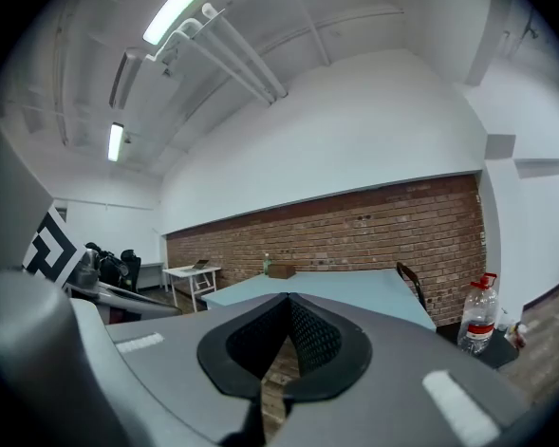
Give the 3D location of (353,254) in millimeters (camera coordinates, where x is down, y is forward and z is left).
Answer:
(264, 1101, -621)

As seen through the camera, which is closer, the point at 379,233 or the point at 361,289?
the point at 361,289

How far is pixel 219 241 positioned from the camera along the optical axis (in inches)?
80.26

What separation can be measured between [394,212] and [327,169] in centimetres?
65.2

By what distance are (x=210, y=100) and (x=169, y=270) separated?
2.64m

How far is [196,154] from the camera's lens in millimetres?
2409

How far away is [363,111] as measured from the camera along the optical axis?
37.62 inches

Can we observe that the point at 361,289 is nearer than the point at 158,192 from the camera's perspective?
Yes

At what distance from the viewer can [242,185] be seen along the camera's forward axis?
5.384 ft

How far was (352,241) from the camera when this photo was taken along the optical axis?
3.651 ft

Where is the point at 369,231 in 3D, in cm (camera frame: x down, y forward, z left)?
(6.1, 104.5, -73.6)

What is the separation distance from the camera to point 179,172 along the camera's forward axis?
2812mm

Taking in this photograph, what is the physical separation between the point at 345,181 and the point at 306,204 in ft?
1.44

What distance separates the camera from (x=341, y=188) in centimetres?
106.4

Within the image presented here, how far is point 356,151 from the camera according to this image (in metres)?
1.00

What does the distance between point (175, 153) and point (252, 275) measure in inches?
129.11

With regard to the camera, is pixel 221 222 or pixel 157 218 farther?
pixel 157 218

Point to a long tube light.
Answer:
[177,11]
